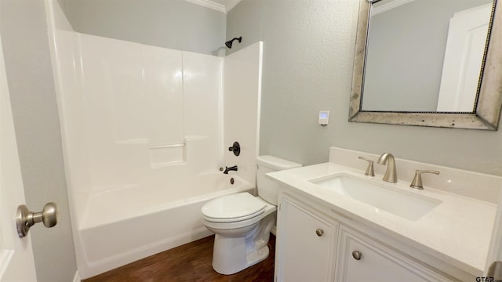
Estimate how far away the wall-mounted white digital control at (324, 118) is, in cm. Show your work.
Opposite edges: (324, 110), (323, 126)
Physical span ≈ 10.9 cm
Apparent span = √((324 − 323)² + (126 − 110)²) = 16 px
Focal length ≈ 200 px
Depth = focal length × physical span / apparent span = 200 × 10.9 / 16 = 136.2 cm
